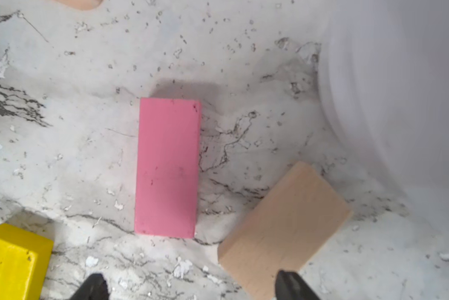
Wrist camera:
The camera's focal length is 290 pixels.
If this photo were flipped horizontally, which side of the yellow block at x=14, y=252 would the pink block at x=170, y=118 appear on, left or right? left
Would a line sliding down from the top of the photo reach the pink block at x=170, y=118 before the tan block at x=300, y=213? yes
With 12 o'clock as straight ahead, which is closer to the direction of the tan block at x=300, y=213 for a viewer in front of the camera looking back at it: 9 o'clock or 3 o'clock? 9 o'clock
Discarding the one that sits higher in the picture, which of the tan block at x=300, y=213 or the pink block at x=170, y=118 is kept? the tan block
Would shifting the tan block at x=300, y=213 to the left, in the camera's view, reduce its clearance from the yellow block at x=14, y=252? yes
